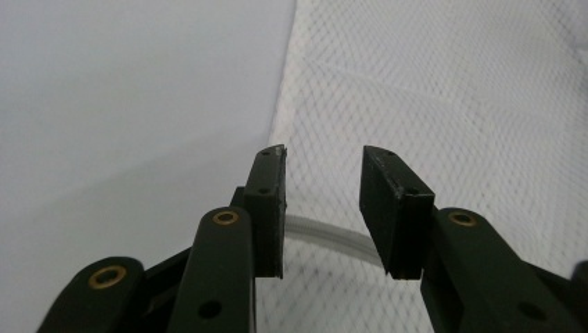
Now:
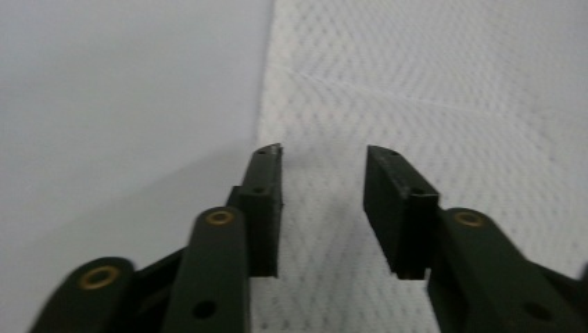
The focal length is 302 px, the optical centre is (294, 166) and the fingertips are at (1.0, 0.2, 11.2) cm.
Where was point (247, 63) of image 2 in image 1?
[270, 48]
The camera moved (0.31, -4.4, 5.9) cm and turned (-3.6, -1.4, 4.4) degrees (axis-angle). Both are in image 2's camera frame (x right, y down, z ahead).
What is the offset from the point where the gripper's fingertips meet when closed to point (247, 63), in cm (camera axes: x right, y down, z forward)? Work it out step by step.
Match in image 1: (270, 48)
Lens distortion: small
Without the rotation = (270, 48) rotated by (3.6, 1.4, -4.4) degrees = (267, 28)
Disparity in y = 28 - 63 = -35 px
Pixels from centre = 28 - 166 = -138 px
Depth = (focal length × move down - pixels from centre × move ahead) / disparity = (302 × (-4.4) - (-138) × 5.9) / (-35) = (-1328.8 - (-814.2)) / (-35) = -514.6 / (-35) = 14.7 cm
Right of the camera = (x - centre x) × depth / focal length = (247 - 294) × 14.7 / 302 = -2.3 cm
Down from the camera = (y - centre y) × depth / focal length = (63 - 166) × 14.7 / 302 = -5.0 cm
From the fingertips = (right, down, depth) - fingertips = (-2.3, -5.0, 14.7) - (1.0, 0.2, 11.2) = (-3.3, -5.2, 3.5) cm
Between the fingers? no
